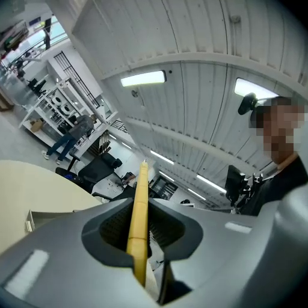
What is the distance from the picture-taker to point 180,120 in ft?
7.532

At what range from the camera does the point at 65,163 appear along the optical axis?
1937 millimetres

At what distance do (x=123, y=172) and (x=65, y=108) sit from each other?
14.466ft

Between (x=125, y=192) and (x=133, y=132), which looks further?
(x=133, y=132)

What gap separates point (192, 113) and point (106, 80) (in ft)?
10.205

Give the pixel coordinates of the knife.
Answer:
(139, 211)

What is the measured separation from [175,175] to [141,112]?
4.372 m

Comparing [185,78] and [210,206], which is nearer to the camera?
[185,78]

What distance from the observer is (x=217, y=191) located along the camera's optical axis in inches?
152.04

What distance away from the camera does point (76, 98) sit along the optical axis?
5482 mm

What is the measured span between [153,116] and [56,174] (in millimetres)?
2843

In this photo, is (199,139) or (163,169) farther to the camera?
(163,169)

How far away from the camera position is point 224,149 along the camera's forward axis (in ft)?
6.742

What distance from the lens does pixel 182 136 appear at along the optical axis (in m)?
2.621

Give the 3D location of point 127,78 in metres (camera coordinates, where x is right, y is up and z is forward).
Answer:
(-0.520, 1.637, 1.560)

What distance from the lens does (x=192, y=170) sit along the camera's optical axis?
158.43 inches

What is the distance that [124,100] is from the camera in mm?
2937

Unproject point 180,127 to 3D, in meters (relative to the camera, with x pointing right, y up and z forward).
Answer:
(0.757, 0.742, 2.486)
